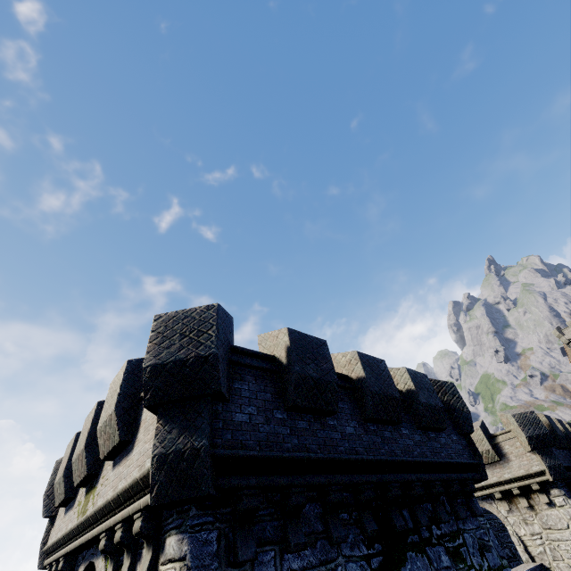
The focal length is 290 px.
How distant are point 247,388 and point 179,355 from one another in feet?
4.90

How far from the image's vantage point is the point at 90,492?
23.8ft

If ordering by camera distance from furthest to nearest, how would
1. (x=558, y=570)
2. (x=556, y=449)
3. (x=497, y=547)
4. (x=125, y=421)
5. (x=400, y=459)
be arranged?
(x=556, y=449) → (x=558, y=570) → (x=497, y=547) → (x=400, y=459) → (x=125, y=421)

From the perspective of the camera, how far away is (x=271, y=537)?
15.5ft

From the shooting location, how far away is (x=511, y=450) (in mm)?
16156

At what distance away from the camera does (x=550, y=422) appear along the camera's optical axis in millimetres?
17062

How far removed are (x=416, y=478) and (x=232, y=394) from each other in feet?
18.0

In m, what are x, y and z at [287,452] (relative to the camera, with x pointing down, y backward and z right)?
(3.09, -5.27, 0.04)

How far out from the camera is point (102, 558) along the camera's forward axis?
20.1ft

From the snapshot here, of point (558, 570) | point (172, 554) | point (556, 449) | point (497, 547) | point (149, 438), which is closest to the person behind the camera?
point (172, 554)

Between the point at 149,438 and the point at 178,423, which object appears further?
the point at 149,438

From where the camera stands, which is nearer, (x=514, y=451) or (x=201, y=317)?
(x=201, y=317)

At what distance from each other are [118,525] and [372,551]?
4902 mm

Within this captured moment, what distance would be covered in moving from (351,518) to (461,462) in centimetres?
513

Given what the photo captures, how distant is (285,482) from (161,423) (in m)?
2.38

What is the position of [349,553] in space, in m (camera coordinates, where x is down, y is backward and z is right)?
(5.04, -5.37, 1.20)

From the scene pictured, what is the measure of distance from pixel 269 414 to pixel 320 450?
4.41ft

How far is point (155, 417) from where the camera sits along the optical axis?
17.2 feet

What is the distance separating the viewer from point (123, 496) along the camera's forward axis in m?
5.20

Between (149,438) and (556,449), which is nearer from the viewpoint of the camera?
(149,438)

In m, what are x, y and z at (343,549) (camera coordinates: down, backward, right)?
(4.94, -5.35, 1.08)

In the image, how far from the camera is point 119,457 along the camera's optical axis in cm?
622

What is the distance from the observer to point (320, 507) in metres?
5.60
